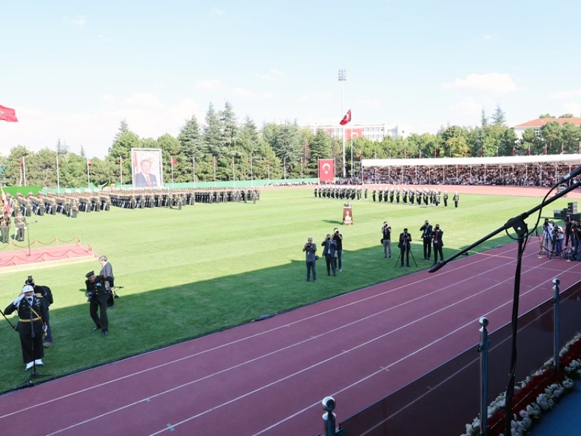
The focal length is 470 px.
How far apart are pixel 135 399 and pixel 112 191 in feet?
155

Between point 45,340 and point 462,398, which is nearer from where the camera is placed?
point 462,398

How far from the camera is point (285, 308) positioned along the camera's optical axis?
12.7 metres

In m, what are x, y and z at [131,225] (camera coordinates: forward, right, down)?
(32.24, -10.41, 0.51)

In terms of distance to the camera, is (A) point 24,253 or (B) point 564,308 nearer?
(B) point 564,308

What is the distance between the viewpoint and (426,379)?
428 cm

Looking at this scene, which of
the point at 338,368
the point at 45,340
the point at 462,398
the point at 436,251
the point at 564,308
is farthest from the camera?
the point at 436,251

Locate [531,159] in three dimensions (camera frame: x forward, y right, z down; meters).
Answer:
(56.30, 29.75, -7.29)

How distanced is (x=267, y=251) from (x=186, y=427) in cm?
1448

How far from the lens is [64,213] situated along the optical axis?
41.6 metres

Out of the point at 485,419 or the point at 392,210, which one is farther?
the point at 392,210

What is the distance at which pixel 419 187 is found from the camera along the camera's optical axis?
6620 cm

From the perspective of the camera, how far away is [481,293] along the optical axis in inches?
515

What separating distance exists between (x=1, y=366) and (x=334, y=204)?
120ft

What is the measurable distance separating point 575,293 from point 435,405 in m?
3.94

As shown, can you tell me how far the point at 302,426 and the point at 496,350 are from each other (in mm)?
3159

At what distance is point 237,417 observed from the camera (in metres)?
7.22

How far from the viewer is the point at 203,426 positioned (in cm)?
706

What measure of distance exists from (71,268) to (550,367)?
1797 cm

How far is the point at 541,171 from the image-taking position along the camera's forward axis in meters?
59.8

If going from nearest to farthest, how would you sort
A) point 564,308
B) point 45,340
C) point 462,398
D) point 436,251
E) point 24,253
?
point 462,398 → point 564,308 → point 45,340 → point 436,251 → point 24,253

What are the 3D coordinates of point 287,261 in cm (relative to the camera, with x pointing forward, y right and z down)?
(1901, -8, 175)

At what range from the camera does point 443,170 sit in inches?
2972
